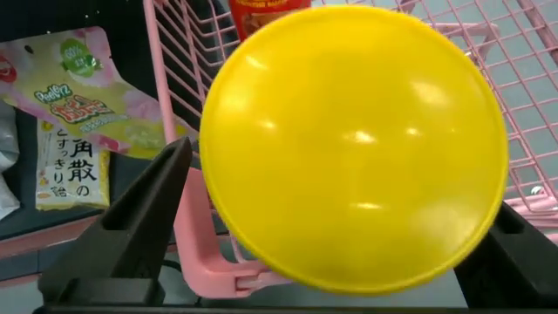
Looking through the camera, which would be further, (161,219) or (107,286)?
(161,219)

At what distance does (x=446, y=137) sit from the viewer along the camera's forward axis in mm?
69

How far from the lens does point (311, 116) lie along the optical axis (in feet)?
0.259

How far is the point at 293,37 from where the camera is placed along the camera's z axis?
0.079 meters

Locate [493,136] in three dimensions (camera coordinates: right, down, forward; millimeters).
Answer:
(49, -5, 65)

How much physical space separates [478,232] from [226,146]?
0.193 ft

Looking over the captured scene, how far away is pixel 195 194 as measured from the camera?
0.596ft

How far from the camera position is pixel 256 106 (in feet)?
0.247

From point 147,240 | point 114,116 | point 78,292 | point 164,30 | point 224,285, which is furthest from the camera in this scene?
point 114,116

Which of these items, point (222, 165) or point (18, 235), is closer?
point (222, 165)

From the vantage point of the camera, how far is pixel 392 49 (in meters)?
0.074

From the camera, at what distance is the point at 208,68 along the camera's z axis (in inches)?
12.33

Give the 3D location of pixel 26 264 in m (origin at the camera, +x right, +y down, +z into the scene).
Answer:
(-0.843, 0.359, 0.978)

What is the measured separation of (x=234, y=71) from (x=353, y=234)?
0.051 meters

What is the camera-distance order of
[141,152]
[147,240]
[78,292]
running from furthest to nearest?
[141,152], [147,240], [78,292]

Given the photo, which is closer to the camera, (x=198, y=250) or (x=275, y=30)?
(x=275, y=30)

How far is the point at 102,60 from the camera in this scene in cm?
25.9

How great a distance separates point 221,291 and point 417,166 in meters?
0.125

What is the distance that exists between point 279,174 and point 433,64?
0.155 ft

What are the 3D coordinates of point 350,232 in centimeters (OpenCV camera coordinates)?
(1.7, 1.7, 6.5)

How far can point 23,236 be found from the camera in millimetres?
478

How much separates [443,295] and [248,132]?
907 mm

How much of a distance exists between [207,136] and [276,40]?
0.032 m
